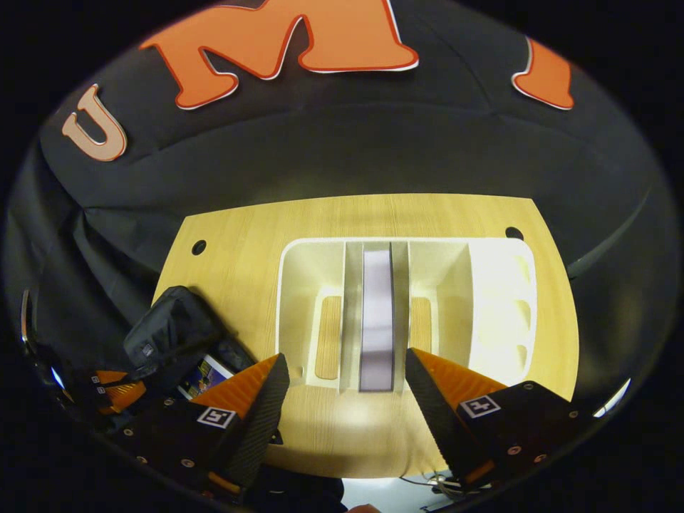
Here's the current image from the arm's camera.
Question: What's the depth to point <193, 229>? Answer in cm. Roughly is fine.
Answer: Point <193, 229> is at a depth of 63 cm.

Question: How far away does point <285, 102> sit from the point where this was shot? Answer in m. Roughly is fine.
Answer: In camera coordinates, point <285, 102> has a depth of 0.26 m.

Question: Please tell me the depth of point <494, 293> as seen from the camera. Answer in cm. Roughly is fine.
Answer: The distance between the lens and point <494, 293> is 23 cm.

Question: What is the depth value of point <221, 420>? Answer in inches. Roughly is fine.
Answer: The depth of point <221, 420> is 2 in.

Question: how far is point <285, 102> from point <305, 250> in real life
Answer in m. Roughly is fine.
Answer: Measured in 3D, the distance from point <305, 250> to point <285, 102> is 0.26 m.

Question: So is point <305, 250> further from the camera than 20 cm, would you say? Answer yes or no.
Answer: Yes

